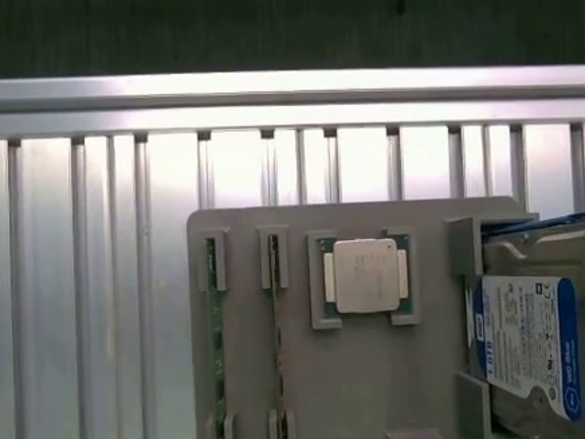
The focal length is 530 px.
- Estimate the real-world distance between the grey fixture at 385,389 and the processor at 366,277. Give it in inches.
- As the crow flies, the grey fixture at 385,389 to the processor at 366,277 is 3 inches.
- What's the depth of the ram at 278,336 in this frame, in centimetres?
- The estimated depth of the ram at 278,336 from the camera is 31 centimetres.
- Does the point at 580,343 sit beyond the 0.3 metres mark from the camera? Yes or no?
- No
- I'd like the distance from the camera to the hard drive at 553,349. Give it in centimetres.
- The estimated depth of the hard drive at 553,349 from the camera is 23 centimetres.
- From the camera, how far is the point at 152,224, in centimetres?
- The depth of the point at 152,224 is 33 centimetres.
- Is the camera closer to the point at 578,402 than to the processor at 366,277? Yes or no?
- Yes
